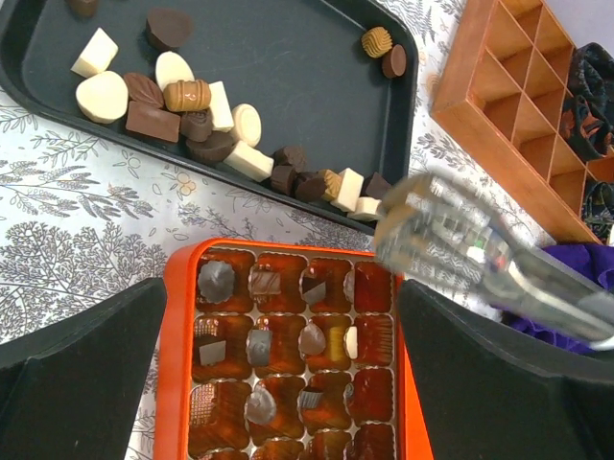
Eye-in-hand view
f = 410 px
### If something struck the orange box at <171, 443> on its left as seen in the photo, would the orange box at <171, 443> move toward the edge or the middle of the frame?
the middle

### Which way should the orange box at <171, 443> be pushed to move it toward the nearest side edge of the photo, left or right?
left

